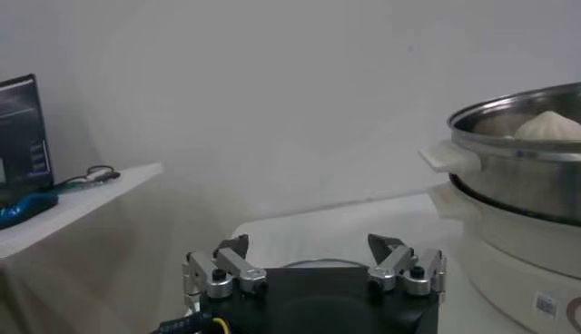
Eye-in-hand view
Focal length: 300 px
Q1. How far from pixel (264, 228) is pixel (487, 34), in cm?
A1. Roughly 62.6 cm.

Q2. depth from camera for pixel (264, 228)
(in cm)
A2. 70.8 cm.

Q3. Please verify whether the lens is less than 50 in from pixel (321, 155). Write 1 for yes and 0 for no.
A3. 1

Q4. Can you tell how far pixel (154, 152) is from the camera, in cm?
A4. The depth is 75.4 cm.

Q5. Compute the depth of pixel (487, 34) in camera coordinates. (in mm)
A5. It's roughly 597 mm from the lens.

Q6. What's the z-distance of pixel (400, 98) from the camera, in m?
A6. Maybe 0.652 m.

